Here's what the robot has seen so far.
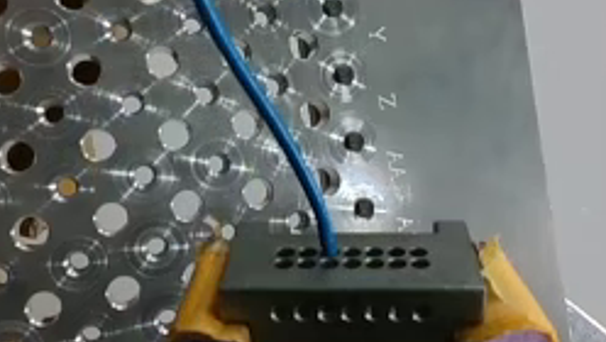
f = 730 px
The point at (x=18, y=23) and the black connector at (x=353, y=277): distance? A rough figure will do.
126 millimeters.
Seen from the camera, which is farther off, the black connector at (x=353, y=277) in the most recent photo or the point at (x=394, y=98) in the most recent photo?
The point at (x=394, y=98) in the most recent photo.
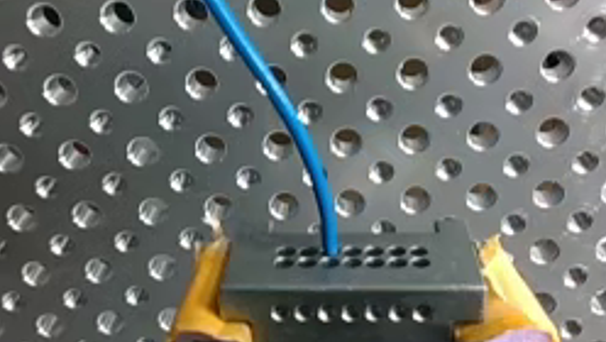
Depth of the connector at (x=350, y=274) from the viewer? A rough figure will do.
116 millimeters.
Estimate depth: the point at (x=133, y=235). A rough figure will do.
236 millimeters.
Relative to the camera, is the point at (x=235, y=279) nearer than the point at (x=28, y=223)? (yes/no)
Yes.
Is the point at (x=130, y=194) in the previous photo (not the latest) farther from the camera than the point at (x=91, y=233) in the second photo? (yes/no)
No.
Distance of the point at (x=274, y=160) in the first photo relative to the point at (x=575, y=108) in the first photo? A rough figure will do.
141 millimeters.
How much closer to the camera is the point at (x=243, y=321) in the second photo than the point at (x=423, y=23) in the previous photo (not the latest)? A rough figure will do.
104 millimeters.
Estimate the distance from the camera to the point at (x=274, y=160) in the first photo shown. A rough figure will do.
210 millimeters.
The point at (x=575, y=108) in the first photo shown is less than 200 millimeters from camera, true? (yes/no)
No.
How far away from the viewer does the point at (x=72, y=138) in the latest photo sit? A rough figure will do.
219 millimeters.
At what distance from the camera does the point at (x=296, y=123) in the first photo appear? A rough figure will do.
212 millimeters.
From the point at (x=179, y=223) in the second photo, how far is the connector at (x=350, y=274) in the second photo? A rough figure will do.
123 millimeters.
